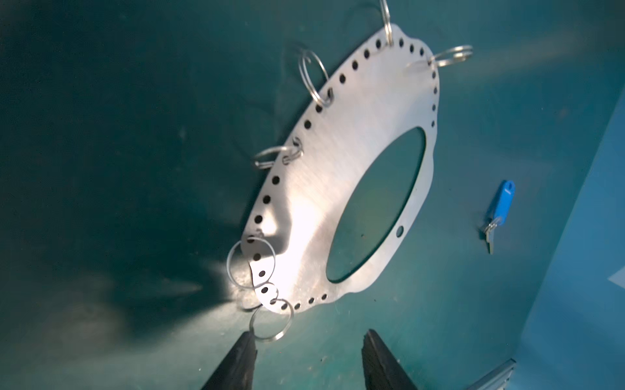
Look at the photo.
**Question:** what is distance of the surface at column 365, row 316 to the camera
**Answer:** 0.17 metres

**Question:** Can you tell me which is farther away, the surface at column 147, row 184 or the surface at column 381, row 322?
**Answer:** the surface at column 381, row 322

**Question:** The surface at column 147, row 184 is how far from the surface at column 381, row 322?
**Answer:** 0.18 metres

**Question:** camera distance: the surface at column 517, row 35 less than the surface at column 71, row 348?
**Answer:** no

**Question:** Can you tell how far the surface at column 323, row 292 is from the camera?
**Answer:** 0.14 metres

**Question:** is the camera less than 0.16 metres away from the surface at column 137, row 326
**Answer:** yes

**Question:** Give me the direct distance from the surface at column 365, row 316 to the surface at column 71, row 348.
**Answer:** 0.16 metres

